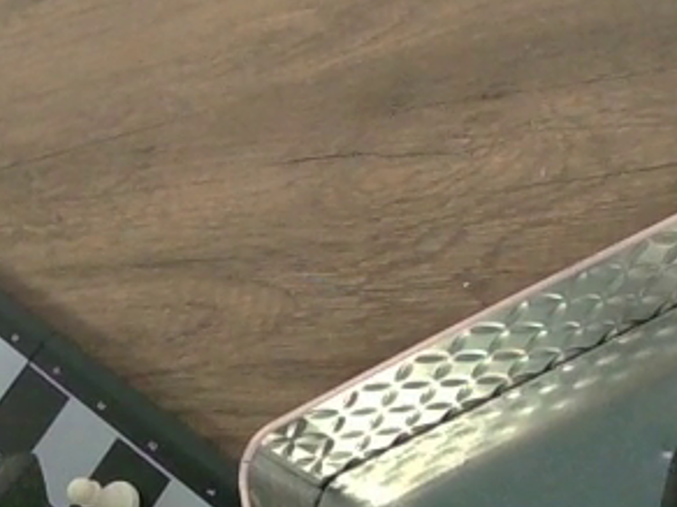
further back: the surface at (28,480) or the surface at (599,475): The surface at (599,475)
true distance the surface at (638,140) to the surface at (603,485): 116 millimetres
farther object (the surface at (508,56) | the surface at (22,49)): The surface at (22,49)
shallower of the surface at (603,485) and the surface at (638,140): The surface at (603,485)
the surface at (603,329) depth value: 263 millimetres
